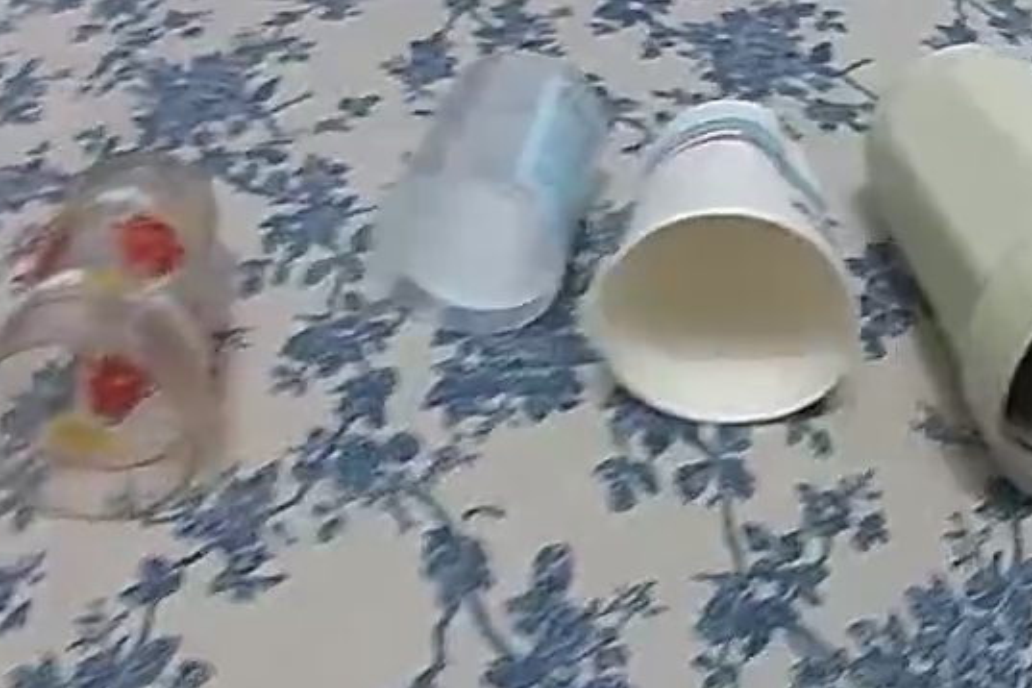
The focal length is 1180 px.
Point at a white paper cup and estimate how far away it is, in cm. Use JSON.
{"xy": [725, 312], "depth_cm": 32.0}
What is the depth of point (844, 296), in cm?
31.0
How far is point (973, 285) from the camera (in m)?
0.301
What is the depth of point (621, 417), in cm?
33.9
